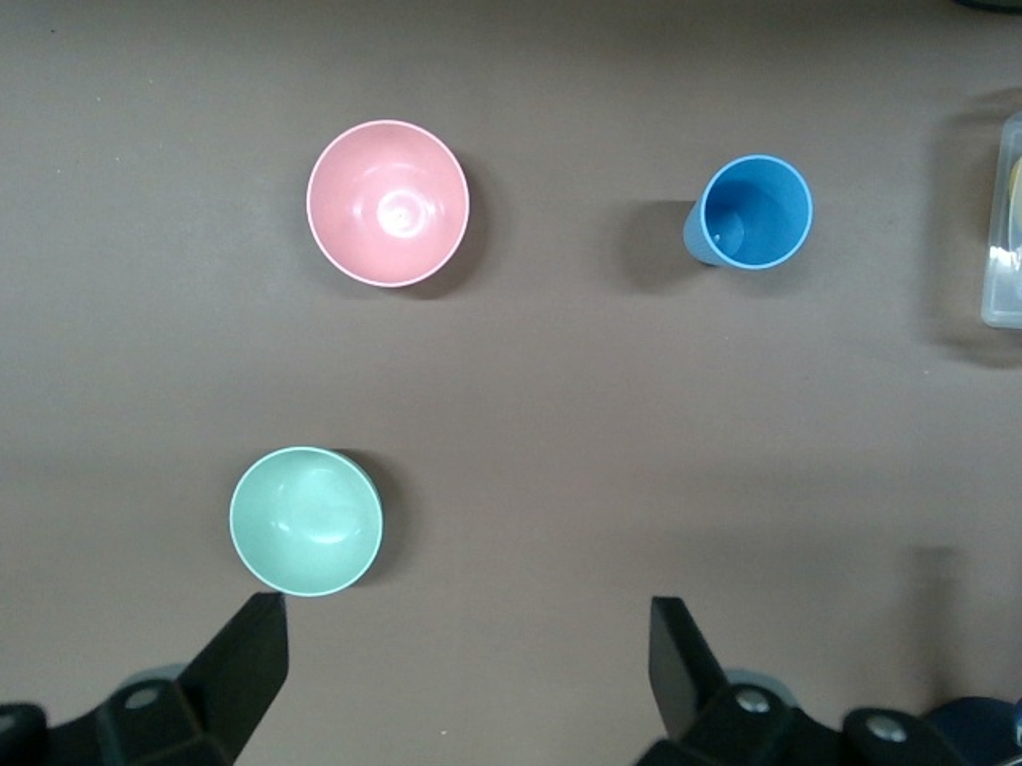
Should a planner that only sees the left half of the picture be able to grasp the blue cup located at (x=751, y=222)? no
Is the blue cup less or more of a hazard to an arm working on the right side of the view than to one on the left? more
